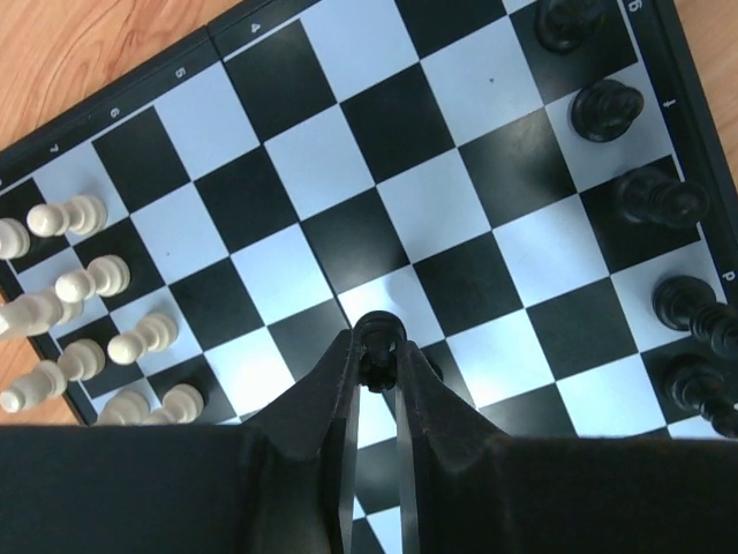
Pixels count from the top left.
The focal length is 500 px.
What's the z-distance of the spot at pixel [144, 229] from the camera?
Maybe 20.2 centimeters.
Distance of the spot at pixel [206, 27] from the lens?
I'd say 18.0 centimeters.
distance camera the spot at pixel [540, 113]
Maybe 16.6 centimeters.
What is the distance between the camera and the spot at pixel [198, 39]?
Maybe 18.1 centimeters.
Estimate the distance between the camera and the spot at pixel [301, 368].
Somewhere near 20.4 centimeters.
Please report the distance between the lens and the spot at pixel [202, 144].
Maybe 19.0 centimeters.
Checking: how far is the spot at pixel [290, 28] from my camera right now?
About 17.4 centimeters.
